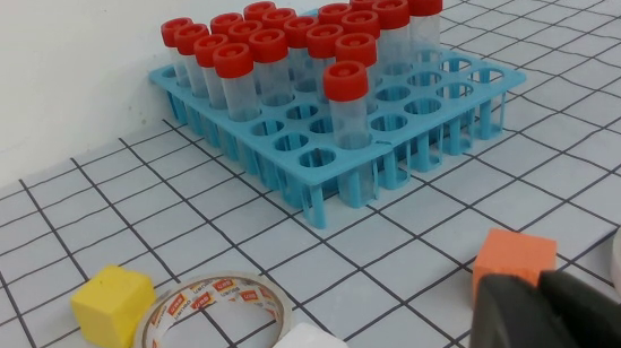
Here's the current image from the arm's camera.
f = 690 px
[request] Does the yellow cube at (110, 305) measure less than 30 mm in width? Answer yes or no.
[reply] no
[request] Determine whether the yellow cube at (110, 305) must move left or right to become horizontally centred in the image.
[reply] right
